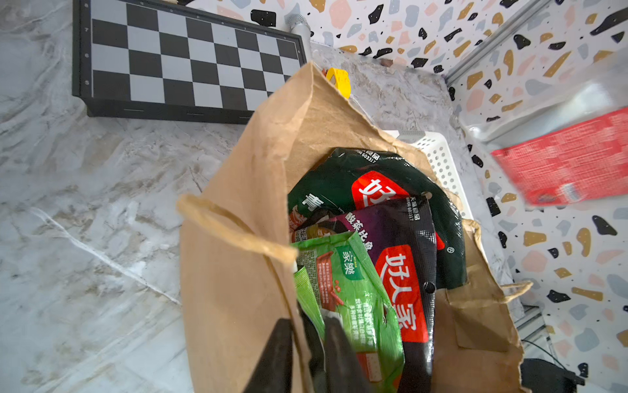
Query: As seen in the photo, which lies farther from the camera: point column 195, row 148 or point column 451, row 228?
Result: Point column 195, row 148 is the farther one.
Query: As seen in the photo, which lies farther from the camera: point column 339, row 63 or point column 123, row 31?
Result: Point column 339, row 63 is the farther one.
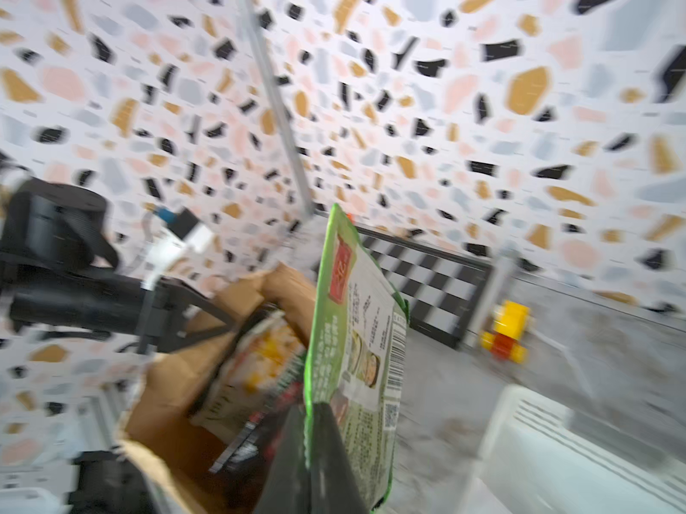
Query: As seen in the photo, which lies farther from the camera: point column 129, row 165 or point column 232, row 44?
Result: Point column 232, row 44 is the farther one.
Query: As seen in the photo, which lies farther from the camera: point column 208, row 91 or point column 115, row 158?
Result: Point column 208, row 91 is the farther one.
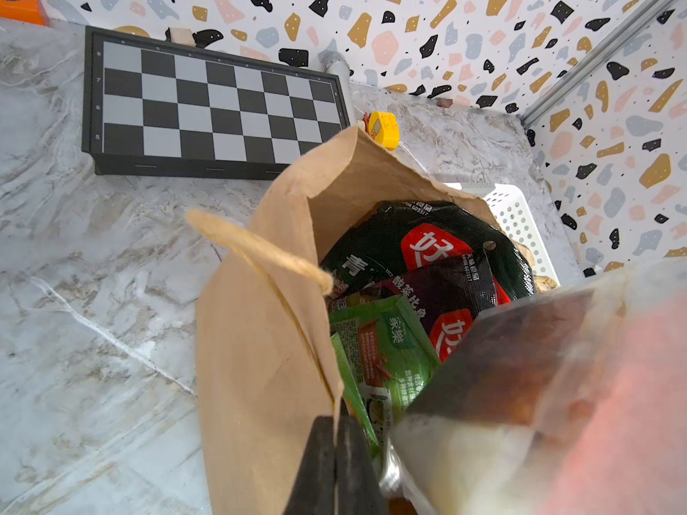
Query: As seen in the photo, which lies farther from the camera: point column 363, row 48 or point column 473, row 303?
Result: Point column 363, row 48 is the farther one.
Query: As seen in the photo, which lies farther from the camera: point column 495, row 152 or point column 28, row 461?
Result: Point column 495, row 152 is the farther one.
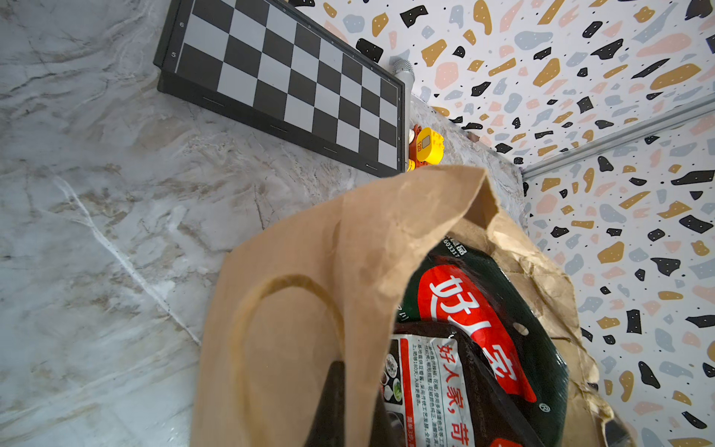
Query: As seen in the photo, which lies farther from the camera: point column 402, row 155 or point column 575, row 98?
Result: Point column 575, row 98 is the farther one.
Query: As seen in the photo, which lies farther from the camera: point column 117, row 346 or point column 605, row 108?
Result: Point column 605, row 108 is the farther one.
